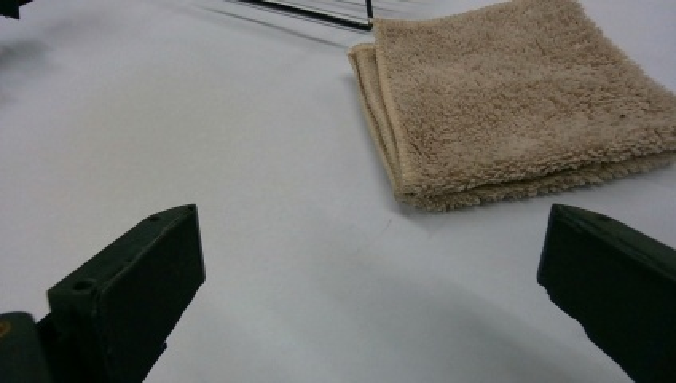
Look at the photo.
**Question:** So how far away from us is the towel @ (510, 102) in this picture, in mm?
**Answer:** Its depth is about 167 mm.

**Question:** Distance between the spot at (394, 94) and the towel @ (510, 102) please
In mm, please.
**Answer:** ~57 mm

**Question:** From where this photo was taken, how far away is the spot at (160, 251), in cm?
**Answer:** Its depth is about 7.2 cm.

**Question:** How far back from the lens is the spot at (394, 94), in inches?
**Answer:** It's roughly 7.2 in from the lens.

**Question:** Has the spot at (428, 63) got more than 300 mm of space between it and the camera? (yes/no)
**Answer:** No

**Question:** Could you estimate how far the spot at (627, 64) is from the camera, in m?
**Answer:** The depth is 0.167 m.

